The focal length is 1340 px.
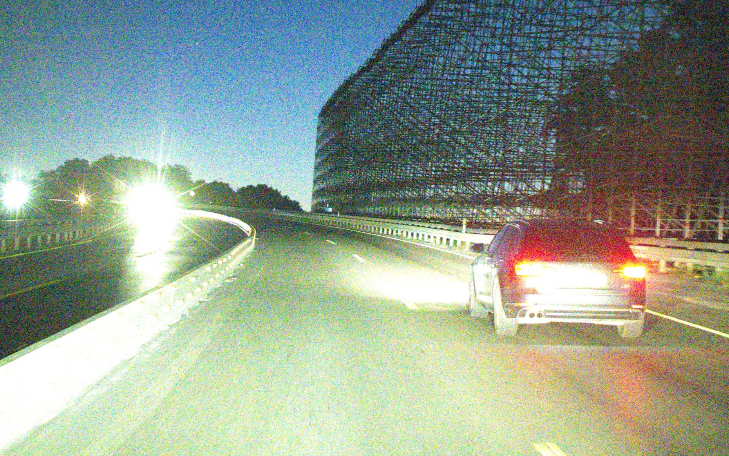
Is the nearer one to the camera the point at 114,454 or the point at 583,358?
the point at 114,454

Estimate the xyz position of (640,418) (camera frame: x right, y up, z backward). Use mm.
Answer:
(2115, -1453, -10299)

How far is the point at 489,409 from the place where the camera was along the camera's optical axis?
10575 mm

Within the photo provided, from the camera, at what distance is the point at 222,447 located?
28.6 ft

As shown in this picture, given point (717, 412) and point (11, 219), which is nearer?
point (717, 412)

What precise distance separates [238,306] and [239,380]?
28.6ft

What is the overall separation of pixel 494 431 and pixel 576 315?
5.34m

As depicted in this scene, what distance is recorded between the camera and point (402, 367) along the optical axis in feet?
43.3

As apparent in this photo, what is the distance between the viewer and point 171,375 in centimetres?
1231

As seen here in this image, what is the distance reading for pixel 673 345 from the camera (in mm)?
15993

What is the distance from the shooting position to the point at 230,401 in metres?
10.8

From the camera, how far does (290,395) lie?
11.2m

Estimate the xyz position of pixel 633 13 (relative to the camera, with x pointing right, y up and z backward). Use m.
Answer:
(10.09, 7.99, -50.32)

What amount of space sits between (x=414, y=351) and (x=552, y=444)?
5.90 meters

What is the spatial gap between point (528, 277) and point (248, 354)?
3.15 m

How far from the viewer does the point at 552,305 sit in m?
14.6

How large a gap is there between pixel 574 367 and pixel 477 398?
2.80 m

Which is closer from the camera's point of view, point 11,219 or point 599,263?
point 599,263

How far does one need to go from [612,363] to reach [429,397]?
3672 mm

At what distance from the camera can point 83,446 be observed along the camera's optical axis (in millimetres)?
8758

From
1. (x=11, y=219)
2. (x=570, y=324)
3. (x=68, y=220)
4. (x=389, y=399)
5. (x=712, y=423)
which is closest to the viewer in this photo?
(x=712, y=423)

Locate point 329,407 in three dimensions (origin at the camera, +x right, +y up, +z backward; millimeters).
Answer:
(-277, -1413, -10621)

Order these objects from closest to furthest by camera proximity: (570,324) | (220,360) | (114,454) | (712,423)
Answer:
(114,454) < (712,423) < (220,360) < (570,324)
